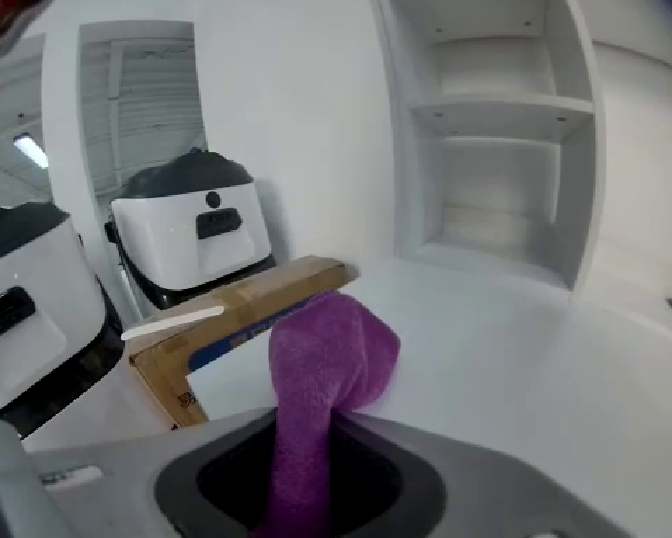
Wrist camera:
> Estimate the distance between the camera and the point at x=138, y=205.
44.5 cm, roughly.
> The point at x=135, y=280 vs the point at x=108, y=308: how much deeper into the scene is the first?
Something like 10.8 cm.
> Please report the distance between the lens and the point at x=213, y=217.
Roughly 60.0 cm.
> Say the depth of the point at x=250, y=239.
Estimated at 73.3 cm.
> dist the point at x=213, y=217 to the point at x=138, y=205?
Roughly 22.9 cm.
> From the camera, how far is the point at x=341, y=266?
Estimated at 64.7 cm.
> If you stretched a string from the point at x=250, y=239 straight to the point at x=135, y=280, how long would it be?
I get 43.3 cm.
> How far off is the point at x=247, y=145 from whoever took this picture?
Close to 92.6 cm.
